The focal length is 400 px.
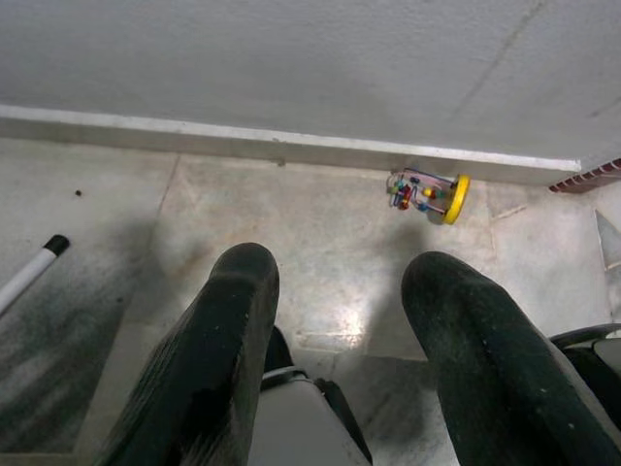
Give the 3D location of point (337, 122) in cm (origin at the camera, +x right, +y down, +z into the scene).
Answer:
(3.4, -15.7, 55.5)

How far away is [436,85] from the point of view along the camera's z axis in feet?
1.474

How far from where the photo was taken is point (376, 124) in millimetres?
554

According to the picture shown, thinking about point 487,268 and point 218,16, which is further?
point 487,268

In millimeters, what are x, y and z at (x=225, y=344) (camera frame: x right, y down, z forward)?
(-13, 17, 60)

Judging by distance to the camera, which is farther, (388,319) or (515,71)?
(388,319)

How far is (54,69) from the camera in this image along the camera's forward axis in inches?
18.41

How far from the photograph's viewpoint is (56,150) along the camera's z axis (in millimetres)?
664

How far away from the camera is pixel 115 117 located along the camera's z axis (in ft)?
1.918

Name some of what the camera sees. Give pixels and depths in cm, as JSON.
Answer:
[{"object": "pole", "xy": [28, 273], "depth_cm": 58.9}]

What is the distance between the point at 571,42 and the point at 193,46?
373mm

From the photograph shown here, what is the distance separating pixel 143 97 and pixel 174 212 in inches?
7.95

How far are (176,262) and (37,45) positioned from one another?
0.347 m

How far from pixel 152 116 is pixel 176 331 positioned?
0.588m

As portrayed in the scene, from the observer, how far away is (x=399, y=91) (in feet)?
1.530

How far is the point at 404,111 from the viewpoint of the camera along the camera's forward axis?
1.668 ft

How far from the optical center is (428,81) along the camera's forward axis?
17.39 inches

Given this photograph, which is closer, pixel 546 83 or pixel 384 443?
pixel 546 83
